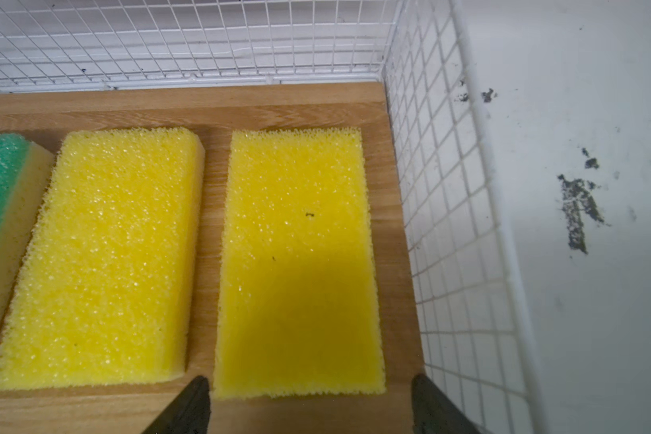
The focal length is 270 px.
Give the up/down error between the gripper's forward axis and the bottom board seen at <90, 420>, measured in the wrist camera view.

down by 37 mm

Give the up/down error between the gripper's forward axis and the yellow sponge seen at <95, 325>, measured in the wrist camera view.

up by 4 mm

How far does the hand need to go straight ahead to be even with the bottom board?

12 mm

What side-to-side motion aligns the claw with the bottom board?

left by 98 mm

Along the approach vector, what's the offset from the TCP to the yellow sponge seen at <95, 325>?

24 mm

